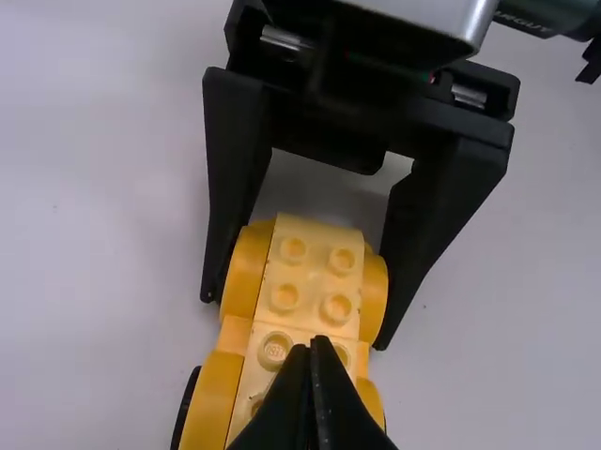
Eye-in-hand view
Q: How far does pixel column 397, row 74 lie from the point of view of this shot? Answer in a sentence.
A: Seen from the camera, pixel column 397, row 74 lies at a depth of 0.11 m.
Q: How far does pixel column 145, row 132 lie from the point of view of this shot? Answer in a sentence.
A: Seen from the camera, pixel column 145, row 132 lies at a depth of 0.18 m.
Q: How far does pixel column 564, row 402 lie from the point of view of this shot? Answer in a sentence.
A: Seen from the camera, pixel column 564, row 402 lies at a depth of 0.15 m.
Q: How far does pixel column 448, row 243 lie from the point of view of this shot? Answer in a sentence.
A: Seen from the camera, pixel column 448, row 243 lies at a depth of 0.12 m.
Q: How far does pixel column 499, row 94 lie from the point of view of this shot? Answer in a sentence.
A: Seen from the camera, pixel column 499, row 94 lies at a depth of 0.12 m.
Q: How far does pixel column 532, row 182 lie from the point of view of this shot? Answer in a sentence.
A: Seen from the camera, pixel column 532, row 182 lies at a depth of 0.22 m.
